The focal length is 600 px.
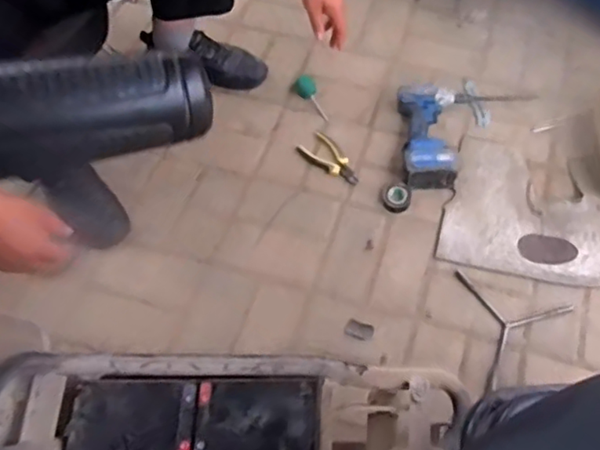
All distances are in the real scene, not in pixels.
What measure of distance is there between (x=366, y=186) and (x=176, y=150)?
0.40m

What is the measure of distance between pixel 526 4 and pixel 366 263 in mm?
822

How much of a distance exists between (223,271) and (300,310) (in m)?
0.17

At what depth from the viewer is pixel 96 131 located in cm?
18.9

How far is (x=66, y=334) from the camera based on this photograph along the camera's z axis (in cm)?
113.8

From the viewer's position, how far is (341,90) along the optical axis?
4.347 feet

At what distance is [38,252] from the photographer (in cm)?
86.6

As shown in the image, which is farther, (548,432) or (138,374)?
(138,374)

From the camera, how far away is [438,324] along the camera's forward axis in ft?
3.50

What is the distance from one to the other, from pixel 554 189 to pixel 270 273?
0.59 metres

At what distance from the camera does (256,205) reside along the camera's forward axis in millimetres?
1216

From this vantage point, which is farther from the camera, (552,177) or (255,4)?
(255,4)

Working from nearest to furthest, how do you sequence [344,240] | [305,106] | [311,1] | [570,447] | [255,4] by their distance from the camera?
[570,447], [311,1], [344,240], [305,106], [255,4]

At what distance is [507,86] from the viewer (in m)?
1.28

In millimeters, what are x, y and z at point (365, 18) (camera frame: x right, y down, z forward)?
(161, -508, 1411)

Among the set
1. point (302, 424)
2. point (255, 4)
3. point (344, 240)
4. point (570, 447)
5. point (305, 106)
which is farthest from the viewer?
point (255, 4)

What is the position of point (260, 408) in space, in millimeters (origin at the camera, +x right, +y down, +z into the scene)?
(-44, 224, 787)

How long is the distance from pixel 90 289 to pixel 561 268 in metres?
0.86

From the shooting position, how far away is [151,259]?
118.7 centimetres

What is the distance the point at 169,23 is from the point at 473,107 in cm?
65.9

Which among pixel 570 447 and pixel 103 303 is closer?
pixel 570 447

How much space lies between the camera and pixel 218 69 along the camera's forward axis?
130.4 cm

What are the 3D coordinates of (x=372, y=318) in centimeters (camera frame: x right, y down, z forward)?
(13.2, 16.4, 107.8)
